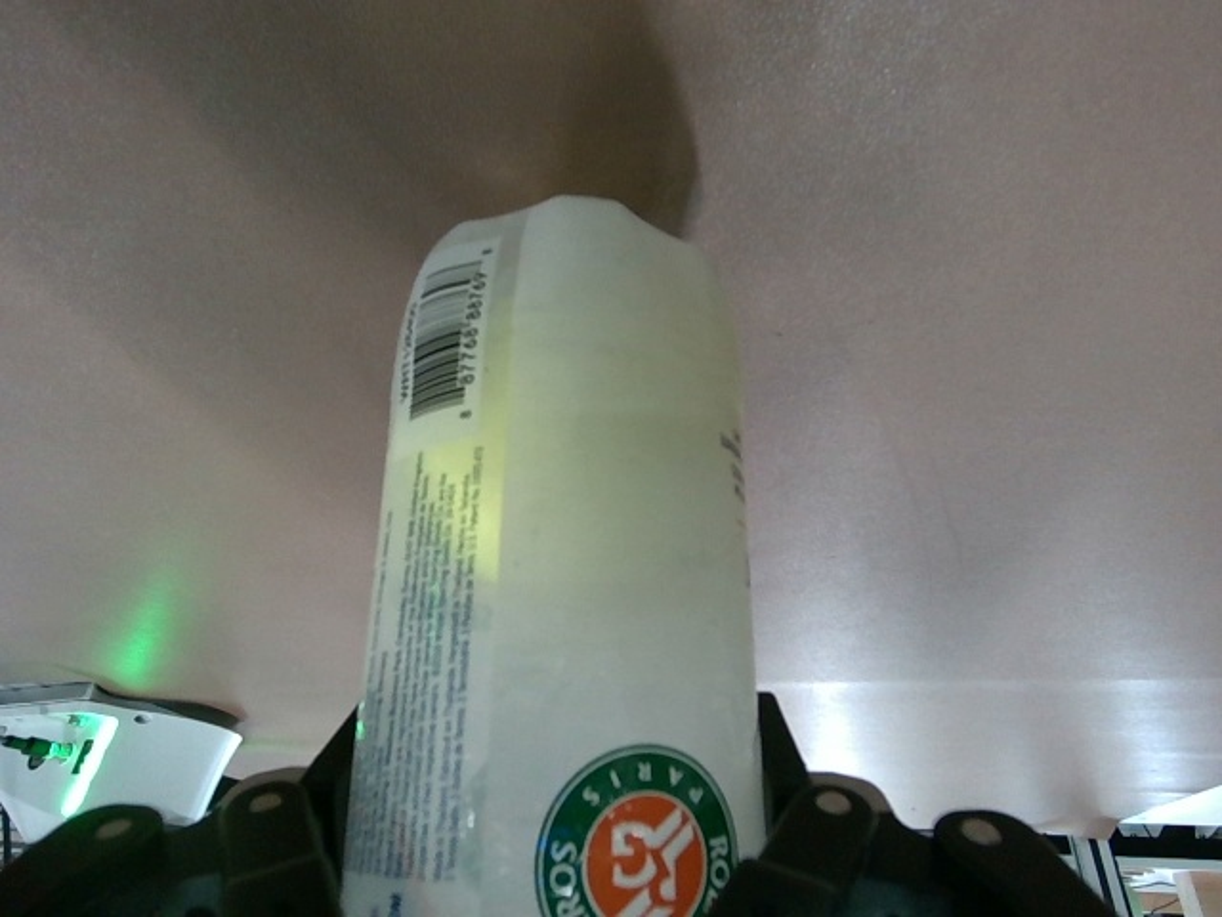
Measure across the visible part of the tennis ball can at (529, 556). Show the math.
Physical span ≈ 6.4 cm
Endpoints: (377, 556), (747, 556)
Apparent span = 747 - 377 = 370 px
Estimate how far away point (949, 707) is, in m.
0.548
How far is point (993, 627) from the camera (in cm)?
40.8
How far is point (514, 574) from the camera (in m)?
0.112
